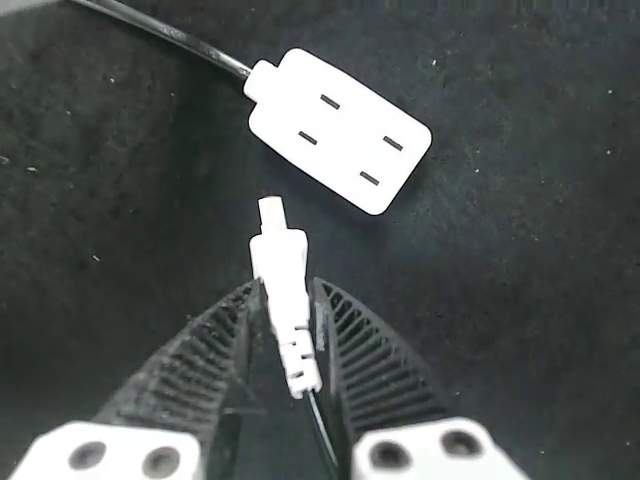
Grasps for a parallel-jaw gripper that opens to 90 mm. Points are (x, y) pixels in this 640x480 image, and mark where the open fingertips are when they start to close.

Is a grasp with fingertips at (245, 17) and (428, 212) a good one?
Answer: Yes

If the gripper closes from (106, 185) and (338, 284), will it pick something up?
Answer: No

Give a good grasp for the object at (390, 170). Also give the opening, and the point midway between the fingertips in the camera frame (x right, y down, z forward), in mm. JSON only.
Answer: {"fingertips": [[241, 41], [411, 210]], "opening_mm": 75, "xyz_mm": [5, -33, 144]}

